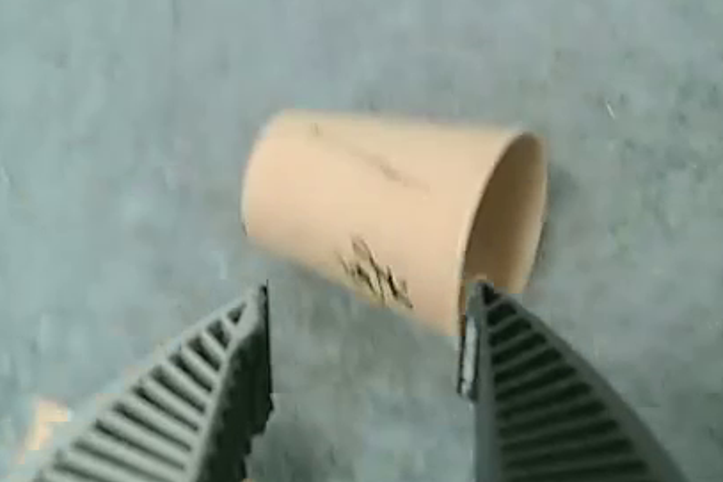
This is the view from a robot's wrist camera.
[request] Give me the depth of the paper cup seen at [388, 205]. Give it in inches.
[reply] 9.3 inches
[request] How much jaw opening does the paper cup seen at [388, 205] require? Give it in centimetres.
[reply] 5.8 centimetres
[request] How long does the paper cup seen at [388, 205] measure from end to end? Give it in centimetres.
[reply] 10.2 centimetres
